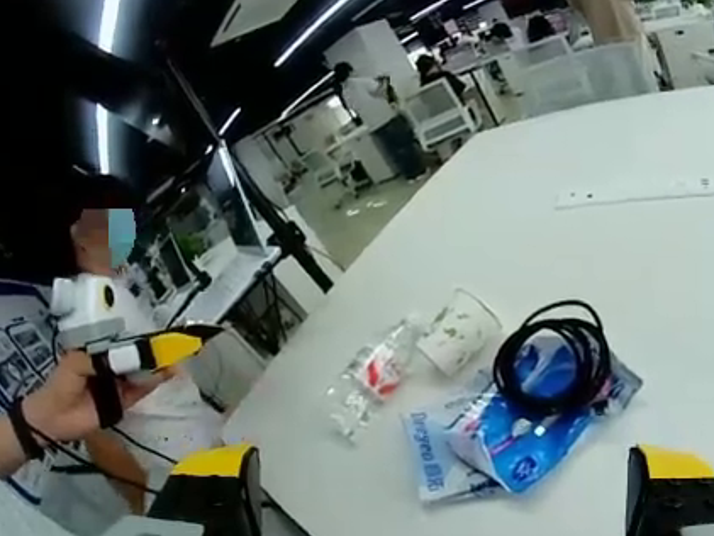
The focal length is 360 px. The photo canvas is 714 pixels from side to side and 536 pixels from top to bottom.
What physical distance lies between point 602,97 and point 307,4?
13.604ft

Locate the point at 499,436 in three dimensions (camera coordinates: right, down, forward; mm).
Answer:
(114, 141, 257)

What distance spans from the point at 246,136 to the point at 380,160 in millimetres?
2250

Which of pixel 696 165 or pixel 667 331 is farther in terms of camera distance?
pixel 696 165

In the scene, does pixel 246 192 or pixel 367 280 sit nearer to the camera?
pixel 367 280

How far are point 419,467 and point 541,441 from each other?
4.54 inches

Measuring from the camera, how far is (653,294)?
0.903 feet

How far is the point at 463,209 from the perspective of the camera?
711 mm

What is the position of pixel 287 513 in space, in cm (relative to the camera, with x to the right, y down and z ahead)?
(-9.9, 28.5, 35.1)

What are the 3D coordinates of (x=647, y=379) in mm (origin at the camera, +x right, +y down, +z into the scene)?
(242, 94, 220)

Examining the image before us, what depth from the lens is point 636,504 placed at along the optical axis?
0.194 ft

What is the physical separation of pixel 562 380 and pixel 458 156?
3.042 ft

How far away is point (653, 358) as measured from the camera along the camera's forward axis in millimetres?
228

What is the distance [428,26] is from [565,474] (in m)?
4.11

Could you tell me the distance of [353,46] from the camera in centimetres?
435.6

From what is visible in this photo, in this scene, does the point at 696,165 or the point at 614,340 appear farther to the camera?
the point at 696,165

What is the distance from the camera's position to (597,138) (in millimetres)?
625

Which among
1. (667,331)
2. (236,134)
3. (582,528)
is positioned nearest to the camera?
(582,528)

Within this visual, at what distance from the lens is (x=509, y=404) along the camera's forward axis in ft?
0.91

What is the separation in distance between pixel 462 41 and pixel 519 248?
370.3 cm

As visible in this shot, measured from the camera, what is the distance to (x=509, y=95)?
16.101ft

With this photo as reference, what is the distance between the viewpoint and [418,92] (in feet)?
9.42

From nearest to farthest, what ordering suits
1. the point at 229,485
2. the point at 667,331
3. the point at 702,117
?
the point at 229,485
the point at 667,331
the point at 702,117
